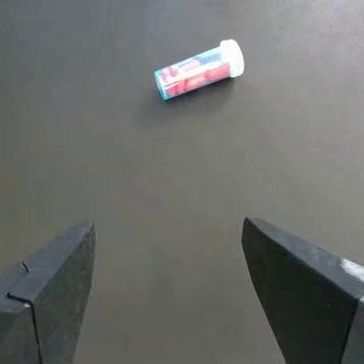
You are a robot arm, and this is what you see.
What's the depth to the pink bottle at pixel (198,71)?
About 24.1 centimeters
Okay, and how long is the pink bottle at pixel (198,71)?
About 6.6 centimeters
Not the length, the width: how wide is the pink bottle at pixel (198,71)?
About 2.2 centimeters
